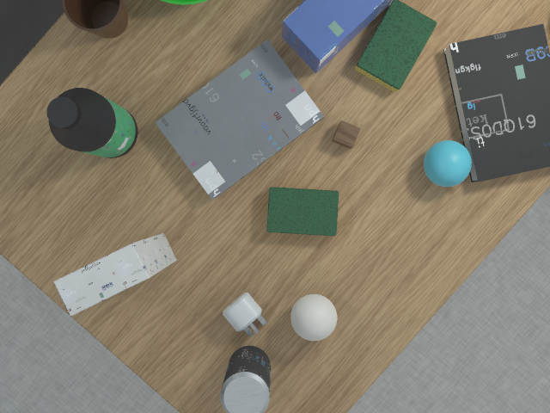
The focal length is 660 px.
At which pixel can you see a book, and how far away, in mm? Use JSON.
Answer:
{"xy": [240, 120], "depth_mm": 812}

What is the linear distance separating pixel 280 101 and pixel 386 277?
10.12 inches

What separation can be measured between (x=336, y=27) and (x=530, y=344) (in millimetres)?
1307

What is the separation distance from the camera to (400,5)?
806 millimetres

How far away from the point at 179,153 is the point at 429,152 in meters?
0.304

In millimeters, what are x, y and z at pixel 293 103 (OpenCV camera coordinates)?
(23, -126, 812)

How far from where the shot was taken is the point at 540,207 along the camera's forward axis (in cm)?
175.8

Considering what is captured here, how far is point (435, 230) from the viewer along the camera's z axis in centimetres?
83.8

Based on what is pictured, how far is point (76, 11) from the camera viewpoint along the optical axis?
2.587 feet

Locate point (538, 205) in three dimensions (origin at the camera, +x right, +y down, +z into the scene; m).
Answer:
(0.699, -0.003, 1.758)

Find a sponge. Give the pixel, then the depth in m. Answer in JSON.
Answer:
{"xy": [395, 46], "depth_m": 0.807}

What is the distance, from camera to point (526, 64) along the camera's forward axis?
0.806 metres

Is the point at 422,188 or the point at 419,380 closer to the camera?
the point at 422,188

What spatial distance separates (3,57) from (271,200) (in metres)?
0.505

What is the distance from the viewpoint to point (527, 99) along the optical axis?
0.807 metres

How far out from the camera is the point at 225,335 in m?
0.841

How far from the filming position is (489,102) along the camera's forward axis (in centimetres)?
80.7

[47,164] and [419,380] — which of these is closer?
[47,164]
